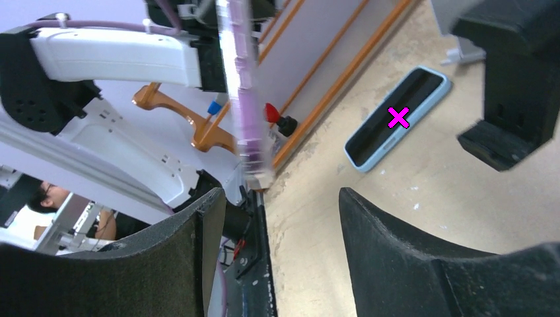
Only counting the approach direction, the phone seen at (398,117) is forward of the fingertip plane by 7.3 inches.
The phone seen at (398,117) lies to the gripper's right.
